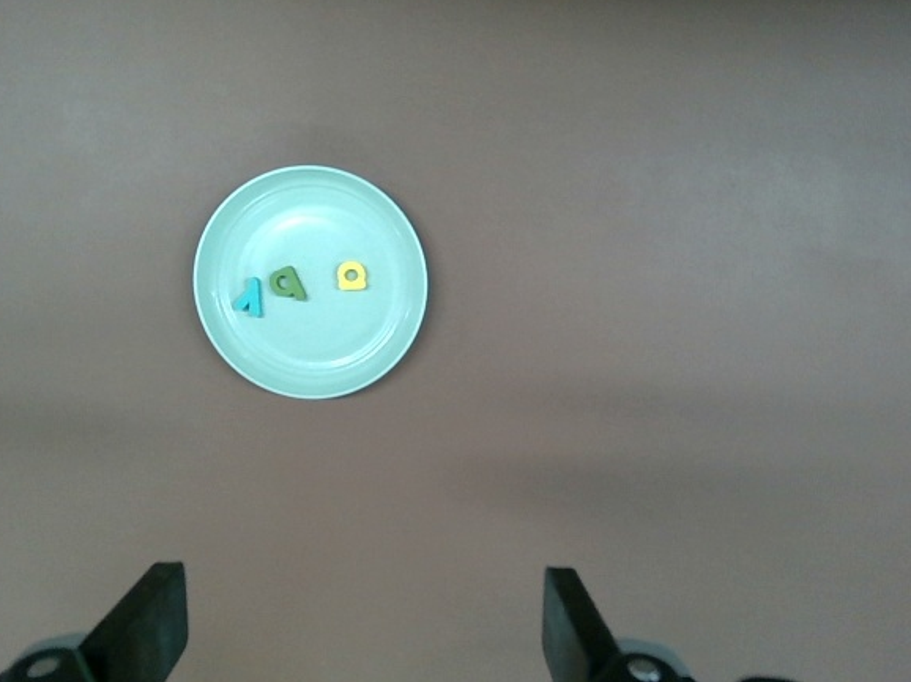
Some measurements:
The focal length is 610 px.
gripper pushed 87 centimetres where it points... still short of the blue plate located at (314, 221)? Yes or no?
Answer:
No.
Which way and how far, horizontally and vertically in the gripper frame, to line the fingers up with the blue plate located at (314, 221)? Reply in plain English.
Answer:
It's 6.9 centimetres to the left and 13.5 centimetres up in the gripper's frame.
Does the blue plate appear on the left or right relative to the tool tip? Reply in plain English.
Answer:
Left.
